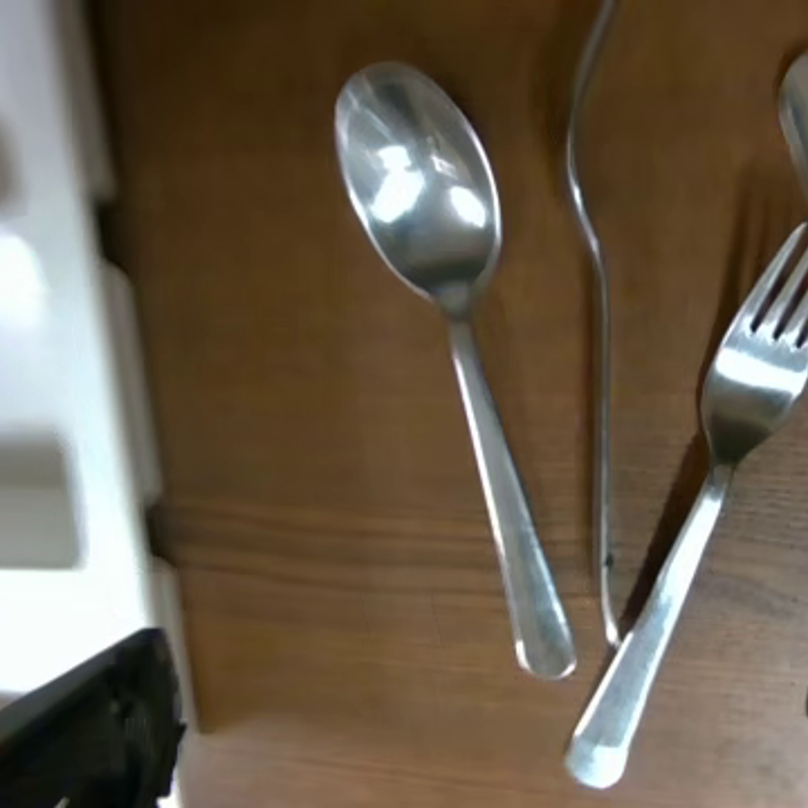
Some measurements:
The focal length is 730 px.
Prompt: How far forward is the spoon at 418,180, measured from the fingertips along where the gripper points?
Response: About 0.142m along the axis.

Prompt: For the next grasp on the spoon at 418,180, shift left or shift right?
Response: Left, that's it.

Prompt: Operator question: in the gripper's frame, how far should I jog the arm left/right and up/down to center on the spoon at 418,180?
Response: Go 0.023m to the left and 0.042m up.

